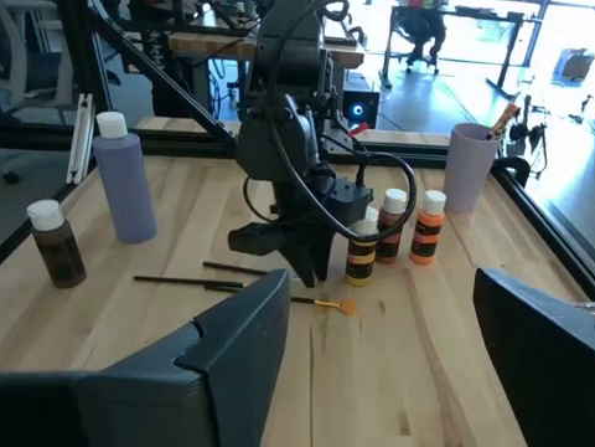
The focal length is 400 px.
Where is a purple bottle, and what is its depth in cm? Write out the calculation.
Position in the image: (117, 143)
Edges: (109, 112), (137, 242)
Apparent span = √((137 − 109)² + (242 − 112)²) = 133 px
Real span ≈ 16.6 cm
Distance = focal length × real span / apparent span = 400 × 16.6 / 133 = 49.9 cm
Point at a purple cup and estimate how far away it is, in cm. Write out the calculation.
Position in the image: (472, 150)
Edges: (460, 212), (478, 125)
Apparent span = √((478 − 460)² + (212 − 125)²) = 89 px
Real span ≈ 14.3 cm
Distance = focal length × real span / apparent span = 400 × 14.3 / 89 = 64.3 cm
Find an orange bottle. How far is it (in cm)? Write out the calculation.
Position in the image: (431, 212)
Edges: (421, 263), (436, 191)
Apparent span = √((436 − 421)² + (263 − 191)²) = 74 px
Real span ≈ 10.0 cm
Distance = focal length × real span / apparent span = 400 × 10.0 / 74 = 54.1 cm
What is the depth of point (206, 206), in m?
0.61
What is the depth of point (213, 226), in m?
0.57
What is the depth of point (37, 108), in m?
2.05
